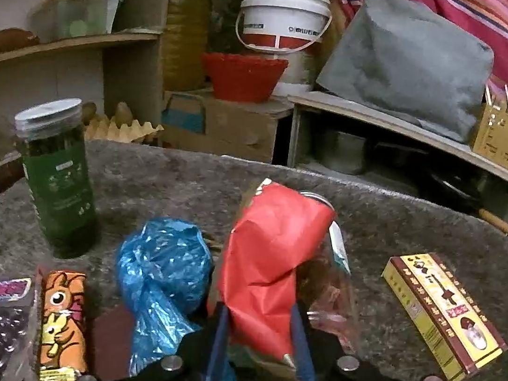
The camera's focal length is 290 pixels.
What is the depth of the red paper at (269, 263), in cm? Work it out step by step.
Physical size ≈ 7.4 cm
Edges: (245, 344), (292, 189)
Size in pixels = √((292 − 245)² + (344 − 189)²) = 162 px
Distance = focal length × physical size / size in pixels = 290 × 7.4 / 162 = 13.2 cm
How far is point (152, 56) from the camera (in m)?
0.62
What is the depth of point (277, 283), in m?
0.12
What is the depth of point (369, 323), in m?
0.19
